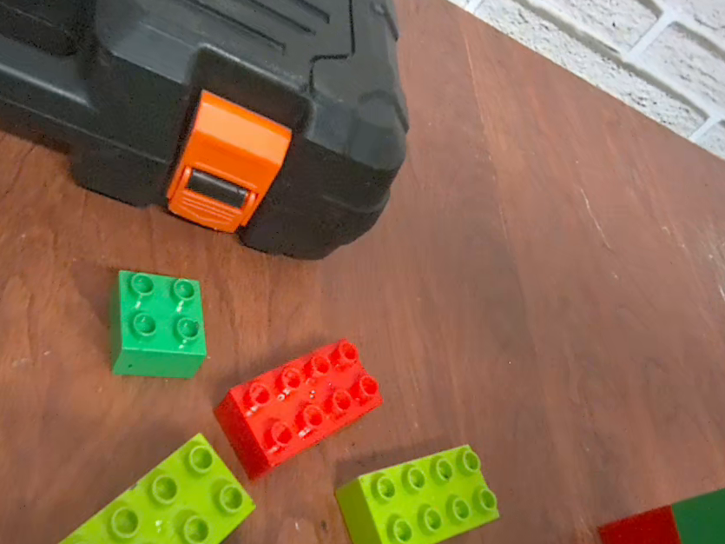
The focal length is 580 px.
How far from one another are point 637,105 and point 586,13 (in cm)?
12.0

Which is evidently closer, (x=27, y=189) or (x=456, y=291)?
(x=27, y=189)

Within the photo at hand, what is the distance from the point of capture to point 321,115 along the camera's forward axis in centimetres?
22.9

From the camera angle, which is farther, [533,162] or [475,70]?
[475,70]

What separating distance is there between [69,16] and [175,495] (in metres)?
0.174

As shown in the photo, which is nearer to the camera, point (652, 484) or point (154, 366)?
point (154, 366)

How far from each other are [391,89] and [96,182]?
125mm

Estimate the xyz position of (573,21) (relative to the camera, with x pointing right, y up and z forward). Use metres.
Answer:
(0.190, 0.212, 0.619)

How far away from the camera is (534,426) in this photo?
12.47 inches

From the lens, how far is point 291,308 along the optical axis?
272 mm

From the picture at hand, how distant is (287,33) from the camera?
0.777ft

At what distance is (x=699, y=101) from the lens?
0.695m

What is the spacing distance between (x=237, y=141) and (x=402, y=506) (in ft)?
0.477

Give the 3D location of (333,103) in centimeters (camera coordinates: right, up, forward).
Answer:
(-1.3, 5.7, 23.1)

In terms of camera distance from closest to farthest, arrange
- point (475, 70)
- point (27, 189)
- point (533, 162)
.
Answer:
1. point (27, 189)
2. point (533, 162)
3. point (475, 70)

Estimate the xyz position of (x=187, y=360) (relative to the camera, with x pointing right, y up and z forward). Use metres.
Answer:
(-0.066, -0.032, 0.212)

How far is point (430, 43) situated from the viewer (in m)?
0.487

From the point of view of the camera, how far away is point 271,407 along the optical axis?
8.55 inches

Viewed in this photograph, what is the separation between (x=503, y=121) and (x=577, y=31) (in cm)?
20.3

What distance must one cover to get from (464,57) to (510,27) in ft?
0.421

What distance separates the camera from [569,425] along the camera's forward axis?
33.1 centimetres

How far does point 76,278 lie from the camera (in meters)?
0.220

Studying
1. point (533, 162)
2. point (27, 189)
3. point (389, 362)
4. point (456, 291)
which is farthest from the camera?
point (533, 162)
